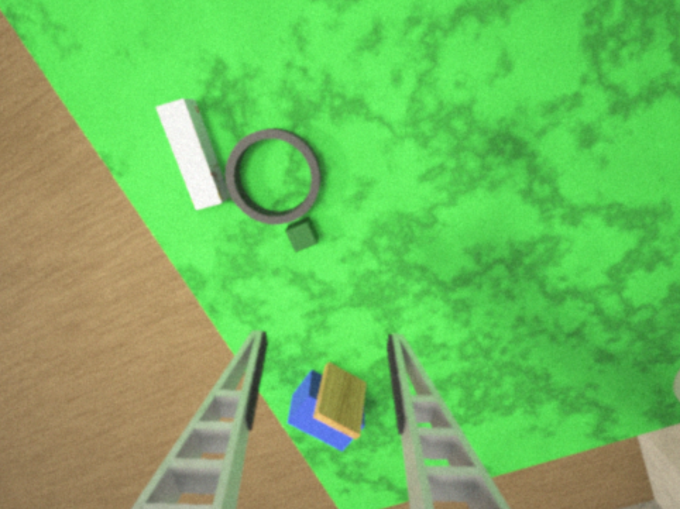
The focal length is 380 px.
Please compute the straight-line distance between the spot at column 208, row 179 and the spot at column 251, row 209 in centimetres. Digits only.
5.0
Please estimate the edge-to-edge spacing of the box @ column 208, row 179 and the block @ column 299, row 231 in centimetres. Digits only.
6.8
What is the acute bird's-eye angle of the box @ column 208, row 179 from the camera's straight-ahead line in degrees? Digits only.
16
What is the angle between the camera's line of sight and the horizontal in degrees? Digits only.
69
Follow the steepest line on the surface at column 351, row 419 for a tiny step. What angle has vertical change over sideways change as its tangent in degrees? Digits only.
75
